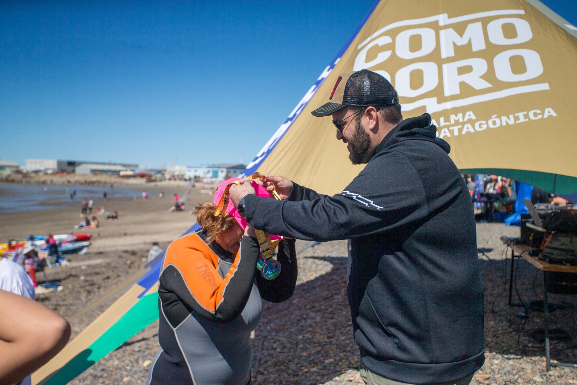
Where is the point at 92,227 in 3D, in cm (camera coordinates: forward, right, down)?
(2120, -1194, 214)

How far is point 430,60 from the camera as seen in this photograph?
12.7 feet

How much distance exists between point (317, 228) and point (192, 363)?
1138 mm

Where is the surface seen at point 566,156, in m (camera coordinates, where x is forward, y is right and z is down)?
(3.02, 2.40, -0.31)

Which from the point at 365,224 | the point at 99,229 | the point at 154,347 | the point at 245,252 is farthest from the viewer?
the point at 99,229

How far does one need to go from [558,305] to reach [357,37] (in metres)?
4.69

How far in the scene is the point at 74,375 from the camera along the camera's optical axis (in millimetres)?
3561

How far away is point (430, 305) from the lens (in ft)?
4.89

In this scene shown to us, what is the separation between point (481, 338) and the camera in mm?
1628

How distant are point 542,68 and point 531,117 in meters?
0.61

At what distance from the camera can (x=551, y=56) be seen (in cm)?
352

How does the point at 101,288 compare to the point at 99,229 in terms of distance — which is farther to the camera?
the point at 99,229

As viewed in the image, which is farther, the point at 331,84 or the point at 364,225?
the point at 331,84

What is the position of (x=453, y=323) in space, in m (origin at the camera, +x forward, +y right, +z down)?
(1.52, 0.72, 0.57)

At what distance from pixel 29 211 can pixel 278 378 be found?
36.1 m

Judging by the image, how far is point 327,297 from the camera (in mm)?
6008

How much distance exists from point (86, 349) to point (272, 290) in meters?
2.62

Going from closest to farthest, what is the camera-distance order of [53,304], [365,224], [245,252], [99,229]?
[365,224], [245,252], [53,304], [99,229]

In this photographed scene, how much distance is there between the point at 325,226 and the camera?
1.45 metres

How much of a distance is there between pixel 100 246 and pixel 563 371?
1608 centimetres

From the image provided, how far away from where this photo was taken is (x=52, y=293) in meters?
8.55

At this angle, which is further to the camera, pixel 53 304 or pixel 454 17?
pixel 53 304

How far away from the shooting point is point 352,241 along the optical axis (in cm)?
175
